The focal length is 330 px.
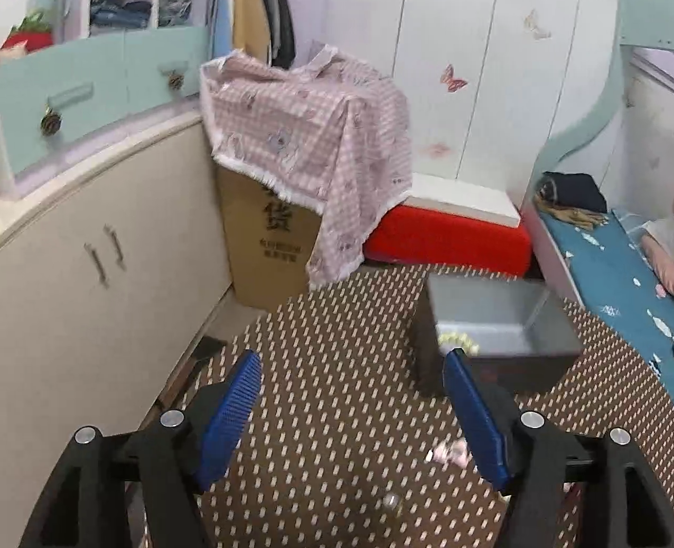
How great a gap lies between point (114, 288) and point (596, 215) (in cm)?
181.3

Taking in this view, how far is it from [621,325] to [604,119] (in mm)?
1064

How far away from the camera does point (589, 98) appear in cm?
103.8

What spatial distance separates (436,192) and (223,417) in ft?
4.681

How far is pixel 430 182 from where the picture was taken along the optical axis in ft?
4.796

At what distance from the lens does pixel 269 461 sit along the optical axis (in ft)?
0.713

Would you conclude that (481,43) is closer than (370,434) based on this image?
No

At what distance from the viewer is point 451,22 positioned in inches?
41.77

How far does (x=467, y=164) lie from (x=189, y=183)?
1.260 metres

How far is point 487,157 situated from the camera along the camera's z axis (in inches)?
55.51

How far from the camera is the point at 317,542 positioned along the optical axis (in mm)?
168

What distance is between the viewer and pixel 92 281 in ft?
1.906

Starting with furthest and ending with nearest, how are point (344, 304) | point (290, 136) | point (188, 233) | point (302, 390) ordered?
1. point (188, 233)
2. point (290, 136)
3. point (344, 304)
4. point (302, 390)

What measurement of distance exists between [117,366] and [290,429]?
2.338 ft

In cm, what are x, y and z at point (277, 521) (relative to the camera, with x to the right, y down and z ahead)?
(-4.5, 17.4, 17.9)

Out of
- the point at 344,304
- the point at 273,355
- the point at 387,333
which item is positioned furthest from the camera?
the point at 344,304

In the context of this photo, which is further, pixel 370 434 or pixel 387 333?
pixel 387 333

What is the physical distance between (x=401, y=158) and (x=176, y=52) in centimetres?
98.4

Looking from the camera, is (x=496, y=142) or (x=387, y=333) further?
(x=496, y=142)

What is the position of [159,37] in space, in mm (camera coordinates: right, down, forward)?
(-509, -657, 635)

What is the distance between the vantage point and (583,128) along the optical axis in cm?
112.9

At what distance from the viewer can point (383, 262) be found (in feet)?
4.990

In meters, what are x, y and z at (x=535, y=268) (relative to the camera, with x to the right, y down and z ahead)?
(0.974, -0.024, 1.397)
